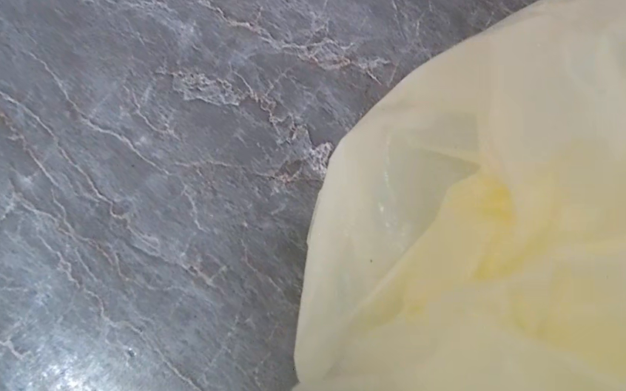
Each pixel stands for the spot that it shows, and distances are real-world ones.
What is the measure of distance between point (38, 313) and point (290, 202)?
0.07 m

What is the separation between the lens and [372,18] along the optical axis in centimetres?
15.7

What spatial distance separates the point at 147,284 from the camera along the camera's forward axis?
0.15 metres

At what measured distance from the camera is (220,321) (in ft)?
0.49

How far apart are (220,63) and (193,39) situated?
0.035ft

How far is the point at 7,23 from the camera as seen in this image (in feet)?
0.50

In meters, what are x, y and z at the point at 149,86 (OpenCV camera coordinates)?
(-0.049, -0.032, 0.152)

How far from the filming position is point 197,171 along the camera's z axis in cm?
15.2

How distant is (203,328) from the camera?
15.0cm

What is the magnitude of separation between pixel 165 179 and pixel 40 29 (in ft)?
0.19

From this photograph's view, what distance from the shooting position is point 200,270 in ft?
0.49

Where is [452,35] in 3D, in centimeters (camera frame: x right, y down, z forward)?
(4.7, -5.1, 15.9)

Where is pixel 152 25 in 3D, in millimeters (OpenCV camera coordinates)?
(-49, -50, 153)

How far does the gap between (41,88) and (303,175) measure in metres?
0.08

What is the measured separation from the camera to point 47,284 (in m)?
0.15

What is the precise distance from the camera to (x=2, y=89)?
0.15 meters

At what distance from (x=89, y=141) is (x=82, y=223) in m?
0.02
